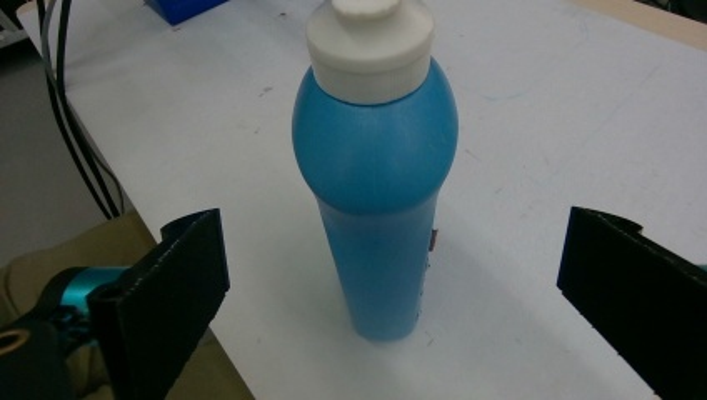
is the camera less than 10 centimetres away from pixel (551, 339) No
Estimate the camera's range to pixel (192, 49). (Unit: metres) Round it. About 0.43 metres
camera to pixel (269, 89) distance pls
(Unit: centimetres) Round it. About 37 centimetres
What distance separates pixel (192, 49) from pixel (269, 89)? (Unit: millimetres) About 133 millimetres
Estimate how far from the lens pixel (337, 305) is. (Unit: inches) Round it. About 10 inches
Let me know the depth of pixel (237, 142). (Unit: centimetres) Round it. About 33 centimetres
